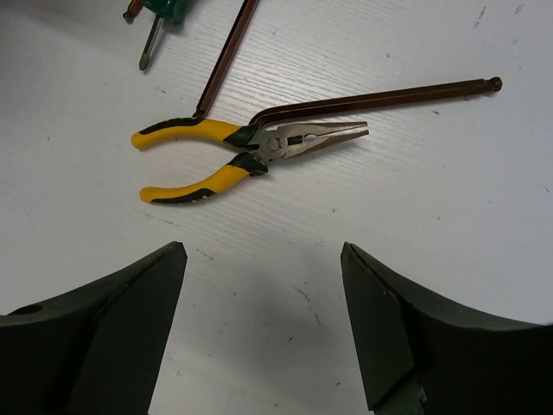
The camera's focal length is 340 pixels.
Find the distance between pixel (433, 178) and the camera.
Estimated at 0.240 meters.
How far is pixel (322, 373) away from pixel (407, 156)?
Close to 0.176 meters.
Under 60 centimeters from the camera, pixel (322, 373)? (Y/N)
Y
